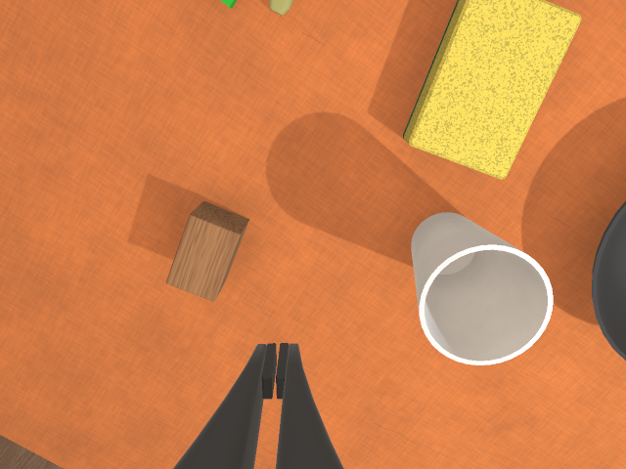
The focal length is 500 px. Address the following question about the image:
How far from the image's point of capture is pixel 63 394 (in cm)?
45.1

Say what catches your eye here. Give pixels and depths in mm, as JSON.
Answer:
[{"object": "block", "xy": [206, 250], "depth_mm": 359}, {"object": "sponge", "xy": [489, 80], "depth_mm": 323}, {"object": "cup", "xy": [477, 291], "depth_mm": 360}]

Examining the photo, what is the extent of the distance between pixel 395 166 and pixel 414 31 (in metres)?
0.10

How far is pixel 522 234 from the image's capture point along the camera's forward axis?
38.8 centimetres

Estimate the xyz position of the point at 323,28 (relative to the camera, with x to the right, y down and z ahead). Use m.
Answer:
(0.007, -0.144, 0.350)

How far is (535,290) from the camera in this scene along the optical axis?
0.30 metres

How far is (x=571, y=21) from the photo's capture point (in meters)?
0.31

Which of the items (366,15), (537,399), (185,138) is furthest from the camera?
(537,399)

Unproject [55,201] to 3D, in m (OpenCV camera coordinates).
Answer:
(-0.202, -0.026, 0.397)

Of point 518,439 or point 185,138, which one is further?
point 518,439

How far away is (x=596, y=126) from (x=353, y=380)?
27.7cm

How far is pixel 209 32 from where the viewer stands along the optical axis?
35.5 centimetres

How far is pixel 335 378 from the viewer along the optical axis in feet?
1.42

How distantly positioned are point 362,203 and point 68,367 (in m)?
0.29

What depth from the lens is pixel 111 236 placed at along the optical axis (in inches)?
15.90

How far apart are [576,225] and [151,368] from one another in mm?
370

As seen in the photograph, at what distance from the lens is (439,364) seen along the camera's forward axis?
1.397ft

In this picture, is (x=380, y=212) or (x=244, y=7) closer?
(x=244, y=7)
